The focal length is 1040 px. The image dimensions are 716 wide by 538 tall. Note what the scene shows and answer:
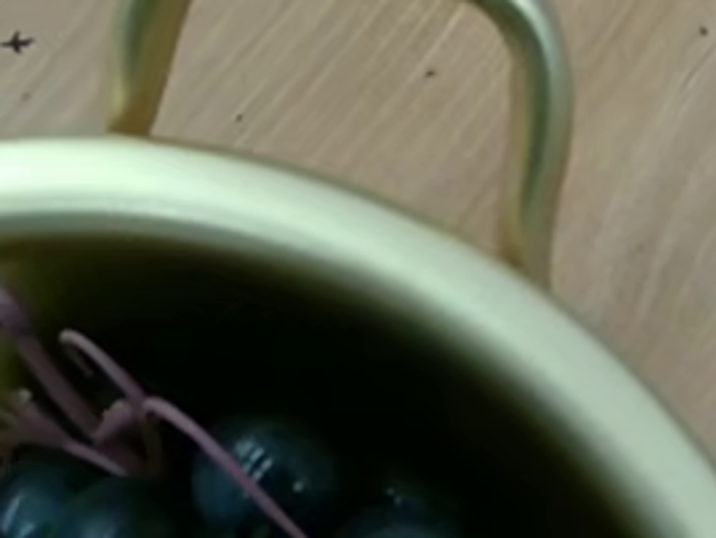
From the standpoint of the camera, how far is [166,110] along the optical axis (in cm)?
19.7

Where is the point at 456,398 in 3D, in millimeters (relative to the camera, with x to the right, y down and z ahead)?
(11, 15, 116)

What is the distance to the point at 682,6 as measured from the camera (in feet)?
0.682

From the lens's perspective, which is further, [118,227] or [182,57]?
[182,57]

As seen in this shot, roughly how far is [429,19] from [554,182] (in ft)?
0.316

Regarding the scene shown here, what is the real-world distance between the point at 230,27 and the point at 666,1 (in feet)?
0.287

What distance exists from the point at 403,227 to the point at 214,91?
0.095m

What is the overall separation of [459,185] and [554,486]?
9.0cm

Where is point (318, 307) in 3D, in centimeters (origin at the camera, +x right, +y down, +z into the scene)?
(-0.4, 0.4, 11.7)

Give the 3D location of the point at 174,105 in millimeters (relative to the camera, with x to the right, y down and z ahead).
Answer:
(-35, -31, 197)

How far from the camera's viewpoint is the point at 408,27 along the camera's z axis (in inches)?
8.04

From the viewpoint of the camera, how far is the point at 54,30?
0.201m

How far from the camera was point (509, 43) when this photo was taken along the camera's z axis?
0.361 ft

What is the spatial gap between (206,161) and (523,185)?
36mm

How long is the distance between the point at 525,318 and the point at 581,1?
4.55 inches

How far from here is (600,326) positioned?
188 millimetres

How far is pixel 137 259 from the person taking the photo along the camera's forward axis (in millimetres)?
119

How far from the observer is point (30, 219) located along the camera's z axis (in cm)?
11.6

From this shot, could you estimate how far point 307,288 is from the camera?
0.116 metres
